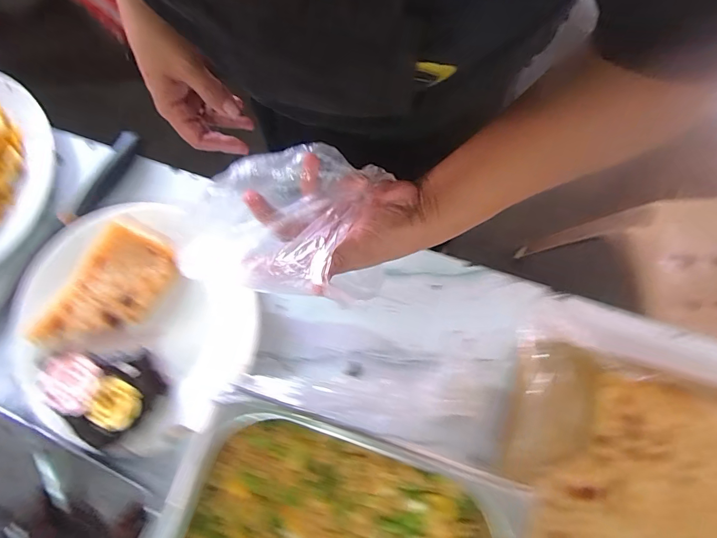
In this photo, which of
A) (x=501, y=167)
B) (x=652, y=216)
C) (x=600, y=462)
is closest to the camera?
(x=501, y=167)

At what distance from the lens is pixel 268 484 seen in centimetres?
35.6

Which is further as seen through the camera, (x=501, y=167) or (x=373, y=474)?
(x=373, y=474)

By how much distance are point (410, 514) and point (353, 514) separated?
0.164 feet

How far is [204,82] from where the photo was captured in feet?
1.137

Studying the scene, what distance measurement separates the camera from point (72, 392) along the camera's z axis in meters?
0.346

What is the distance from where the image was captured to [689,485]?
1.302 ft

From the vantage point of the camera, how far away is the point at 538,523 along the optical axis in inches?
15.12

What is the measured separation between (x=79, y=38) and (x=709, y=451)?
1.866m

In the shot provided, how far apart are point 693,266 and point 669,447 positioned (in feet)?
1.682

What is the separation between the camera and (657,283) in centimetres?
74.9

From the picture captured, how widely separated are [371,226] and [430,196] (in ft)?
0.183

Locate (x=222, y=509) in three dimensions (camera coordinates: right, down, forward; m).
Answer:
(-0.123, 0.217, 0.354)

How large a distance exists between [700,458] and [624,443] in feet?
0.214

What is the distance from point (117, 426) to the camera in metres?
0.348

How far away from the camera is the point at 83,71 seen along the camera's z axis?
1353 millimetres

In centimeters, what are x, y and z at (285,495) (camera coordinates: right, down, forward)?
(-6.6, 20.2, 35.3)

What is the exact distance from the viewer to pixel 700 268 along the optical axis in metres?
0.773

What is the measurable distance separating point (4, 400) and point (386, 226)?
0.442m

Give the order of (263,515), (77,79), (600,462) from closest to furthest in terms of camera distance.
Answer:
(263,515) → (600,462) → (77,79)

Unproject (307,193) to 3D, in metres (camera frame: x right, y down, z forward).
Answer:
(-0.041, -0.058, 0.306)

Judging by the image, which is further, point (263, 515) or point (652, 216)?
point (652, 216)
